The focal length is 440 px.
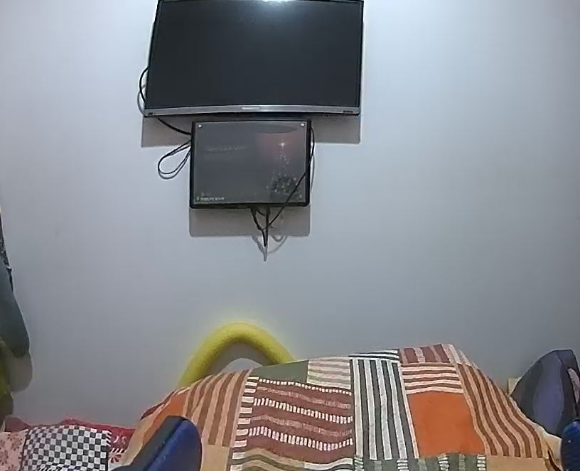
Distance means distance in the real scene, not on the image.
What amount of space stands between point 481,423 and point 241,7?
1425mm

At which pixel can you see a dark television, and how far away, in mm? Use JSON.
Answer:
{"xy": [256, 55], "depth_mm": 1380}

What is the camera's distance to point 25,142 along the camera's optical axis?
1.406m

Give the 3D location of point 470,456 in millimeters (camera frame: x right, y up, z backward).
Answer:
(274, -344, -575)

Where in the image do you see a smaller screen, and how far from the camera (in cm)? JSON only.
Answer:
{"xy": [251, 164], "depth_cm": 138.9}

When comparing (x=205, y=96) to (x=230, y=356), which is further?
(x=230, y=356)

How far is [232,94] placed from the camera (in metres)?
1.380

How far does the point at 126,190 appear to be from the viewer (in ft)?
4.750

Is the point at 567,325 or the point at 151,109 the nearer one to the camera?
the point at 151,109

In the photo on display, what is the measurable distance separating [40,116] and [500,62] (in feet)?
5.778

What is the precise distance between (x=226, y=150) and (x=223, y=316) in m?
0.561

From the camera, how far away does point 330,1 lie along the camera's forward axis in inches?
54.49

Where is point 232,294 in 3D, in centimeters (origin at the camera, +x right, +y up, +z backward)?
(-20.3, -19.8, -149.5)

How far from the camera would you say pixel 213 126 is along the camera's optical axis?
137.8cm

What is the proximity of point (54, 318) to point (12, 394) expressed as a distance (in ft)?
1.373

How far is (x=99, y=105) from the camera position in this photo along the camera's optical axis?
142.2 centimetres

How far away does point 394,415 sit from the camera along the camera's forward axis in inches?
27.23

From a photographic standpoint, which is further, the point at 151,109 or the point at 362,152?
the point at 362,152

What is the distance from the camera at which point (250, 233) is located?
58.55 inches
